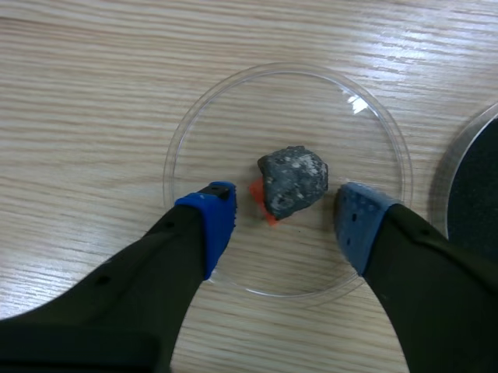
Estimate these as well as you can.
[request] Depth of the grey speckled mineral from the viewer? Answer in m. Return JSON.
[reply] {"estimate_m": 0.10}
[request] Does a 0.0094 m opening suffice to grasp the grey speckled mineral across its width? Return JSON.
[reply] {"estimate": false}
